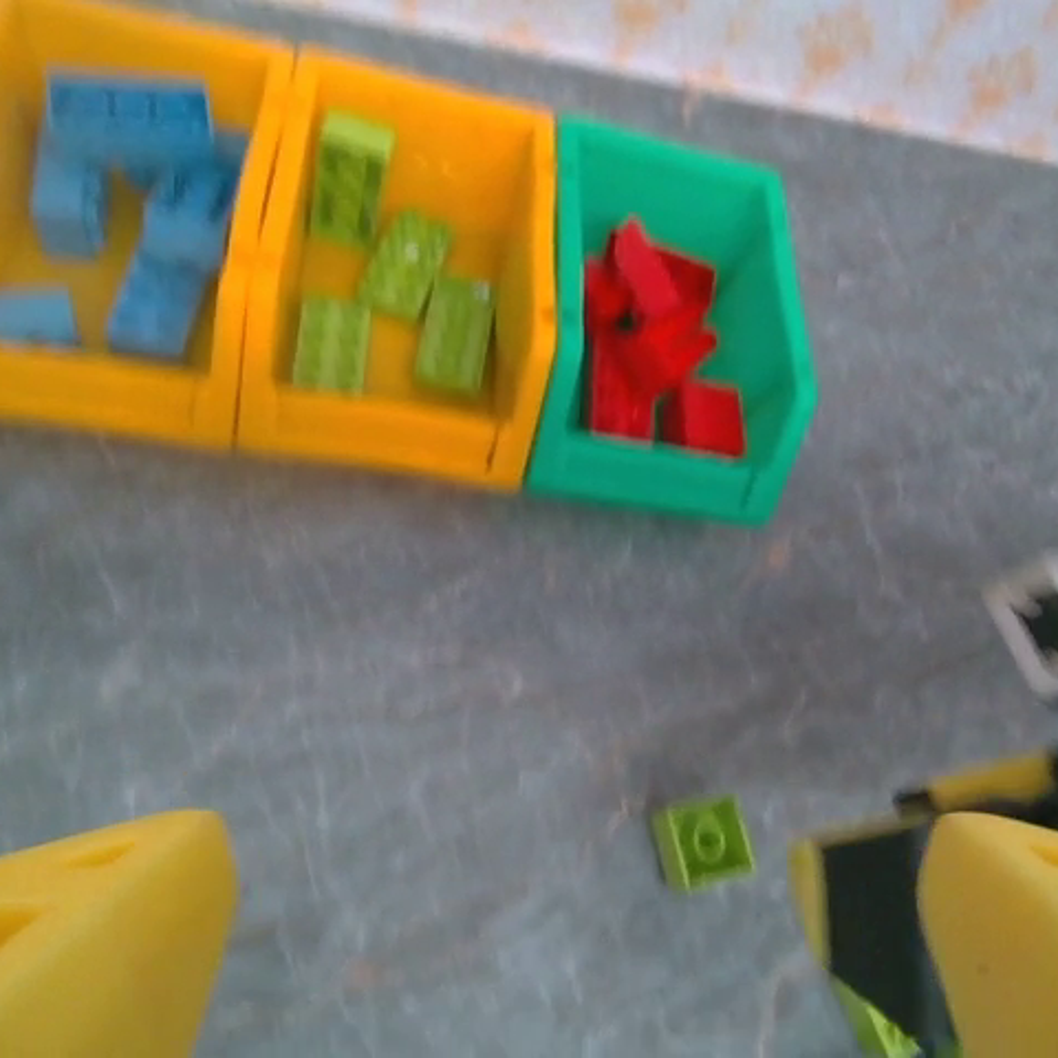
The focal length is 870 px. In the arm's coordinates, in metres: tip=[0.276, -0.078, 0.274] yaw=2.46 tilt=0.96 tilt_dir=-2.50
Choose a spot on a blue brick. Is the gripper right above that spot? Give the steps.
Blue brick: pixel (162, 296)
Spot straight below the gripper: (349, 928)
Gap right in the picture ≈ -0.109 m
Gap up in the picture ≈ 0.247 m
Picture right, in the arm's axes = (cos(yaw), sin(yaw)) = (cos(2.46), sin(2.46)) = (-0.777, 0.630)
Picture up, in the arm's axes = (-sin(yaw), cos(yaw)) = (-0.630, -0.777)
Move = gap right * picture right + gap up * picture up = -0.109 * (-0.777, 0.630) + 0.247 * (-0.630, -0.777) = (-0.071, -0.261) m
Target = tip + move = (0.276, -0.078) + (-0.071, -0.261) = (0.205, -0.339) m
Distance to move = sqrt((-0.071)^2 + (-0.261)^2) = 0.270 m
Lined up (within 0.02 m)? 0.270 >= 0.02, so no
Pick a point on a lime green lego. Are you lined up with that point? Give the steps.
Lime green lego: pixel (704, 847)
Spot straight below the gripper: (349, 928)
Gap right in the picture ≈ 0.138 m
Gap up in the picture ≈ 0.032 m
Picture right, in the arm's axes = (cos(yaw), sin(yaw)) = (cos(2.46), sin(2.46)) = (-0.777, 0.630)
Picture up, in the arm's axes = (-sin(yaw), cos(yaw)) = (-0.630, -0.777)
Move = gap right * picture right + gap up * picture up = 0.138 * (-0.777, 0.630) + 0.032 * (-0.630, -0.777) = (-0.127, 0.062) m
Target = tip + move = (0.276, -0.078) + (-0.127, 0.062) = (0.149, -0.016) m
Distance to move = sqrt((-0.127)^2 + 0.062^2) = 0.141 m
Lined up (within 0.02 m)? 0.141 >= 0.02, so no
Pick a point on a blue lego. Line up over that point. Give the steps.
Blue lego: pixel (14, 314)
Spot straight below the gripper: (349, 928)
Gap right in the picture ≈ -0.158 m
Gap up in the picture ≈ 0.220 m
Picture right, in the arm's axes = (cos(yaw), sin(yaw)) = (cos(2.46), sin(2.46)) = (-0.777, 0.630)
Picture up, in the arm's axes = (-sin(yaw), cos(yaw)) = (-0.630, -0.777)
Move = gap right * picture right + gap up * picture up = -0.158 * (-0.777, 0.630) + 0.220 * (-0.630, -0.777) = (-0.016, -0.270) m
Target = tip + move = (0.276, -0.078) + (-0.016, -0.270) = (0.260, -0.348) m
Distance to move = sqrt((-0.016)^2 + (-0.270)^2) = 0.270 m
Lined up before moving (within 0.02 m)? 0.270 >= 0.02, so no
